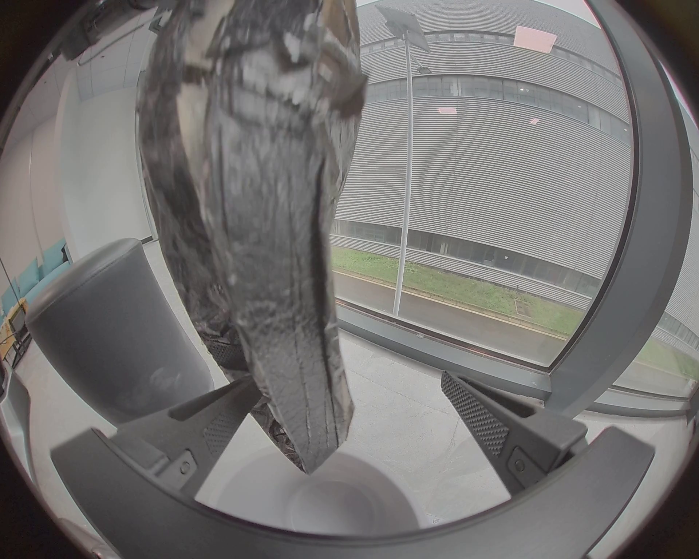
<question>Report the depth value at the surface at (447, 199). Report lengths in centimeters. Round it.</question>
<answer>38 cm</answer>
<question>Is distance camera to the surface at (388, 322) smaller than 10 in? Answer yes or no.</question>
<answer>no</answer>
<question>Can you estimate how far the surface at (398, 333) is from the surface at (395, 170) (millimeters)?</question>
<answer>463 mm</answer>
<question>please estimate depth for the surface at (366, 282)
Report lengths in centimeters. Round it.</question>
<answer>62 cm</answer>
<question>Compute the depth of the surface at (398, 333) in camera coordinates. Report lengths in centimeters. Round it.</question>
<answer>56 cm</answer>
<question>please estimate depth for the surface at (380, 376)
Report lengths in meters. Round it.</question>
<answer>0.49 m</answer>
